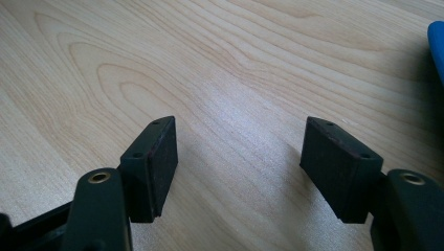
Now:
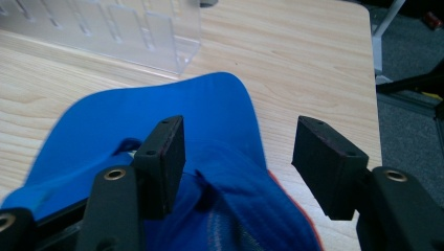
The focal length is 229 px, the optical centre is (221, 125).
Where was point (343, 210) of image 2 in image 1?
on the gripper
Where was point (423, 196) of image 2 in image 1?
on the gripper
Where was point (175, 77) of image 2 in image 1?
out of view
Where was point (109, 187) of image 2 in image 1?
on the gripper
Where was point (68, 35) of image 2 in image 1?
out of view
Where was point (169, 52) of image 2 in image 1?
out of view
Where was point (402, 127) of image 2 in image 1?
out of view
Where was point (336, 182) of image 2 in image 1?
on the gripper
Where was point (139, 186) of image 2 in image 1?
on the gripper
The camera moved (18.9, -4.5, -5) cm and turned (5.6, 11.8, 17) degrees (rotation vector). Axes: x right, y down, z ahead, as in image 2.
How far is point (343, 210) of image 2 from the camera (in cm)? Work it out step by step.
In image 1: it moves with the camera, so can't triangulate
Estimated depth ≈ 7.7 cm
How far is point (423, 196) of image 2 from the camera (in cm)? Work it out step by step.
In image 1: it moves with the camera, so can't triangulate
Estimated depth ≈ 5.9 cm
